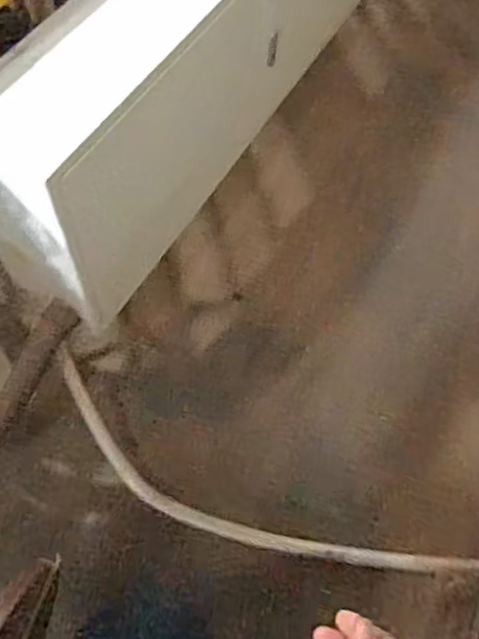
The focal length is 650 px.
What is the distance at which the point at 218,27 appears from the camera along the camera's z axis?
39.14 inches

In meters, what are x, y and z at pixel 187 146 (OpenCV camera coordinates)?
(-0.093, -0.309, 1.130)

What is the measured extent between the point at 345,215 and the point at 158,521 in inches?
37.71

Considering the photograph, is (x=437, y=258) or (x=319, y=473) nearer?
(x=319, y=473)

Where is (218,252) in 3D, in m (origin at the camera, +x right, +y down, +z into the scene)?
(-0.057, -0.187, 1.770)

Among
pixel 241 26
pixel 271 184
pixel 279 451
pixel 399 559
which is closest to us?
pixel 241 26

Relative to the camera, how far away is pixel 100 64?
38.01 inches

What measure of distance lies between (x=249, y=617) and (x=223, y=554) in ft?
0.417

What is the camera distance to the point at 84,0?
3.086 feet

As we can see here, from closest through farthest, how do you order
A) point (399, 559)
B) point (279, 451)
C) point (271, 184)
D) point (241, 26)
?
point (241, 26)
point (399, 559)
point (279, 451)
point (271, 184)

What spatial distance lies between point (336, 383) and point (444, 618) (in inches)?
19.51

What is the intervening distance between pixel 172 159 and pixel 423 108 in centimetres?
125.5

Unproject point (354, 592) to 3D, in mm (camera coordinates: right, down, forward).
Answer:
(230, 539, 1467)

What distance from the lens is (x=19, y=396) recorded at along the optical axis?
1.140m

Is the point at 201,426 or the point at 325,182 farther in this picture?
the point at 325,182

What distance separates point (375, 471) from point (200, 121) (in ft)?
2.871

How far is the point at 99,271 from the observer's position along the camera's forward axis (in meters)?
1.061

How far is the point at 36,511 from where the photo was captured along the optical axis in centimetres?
143.4

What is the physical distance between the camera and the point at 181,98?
101.1 cm

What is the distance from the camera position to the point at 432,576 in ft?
4.624

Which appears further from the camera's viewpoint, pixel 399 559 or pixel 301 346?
pixel 301 346

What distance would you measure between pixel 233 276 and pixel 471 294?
61.6 cm

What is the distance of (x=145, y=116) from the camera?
36.90 inches
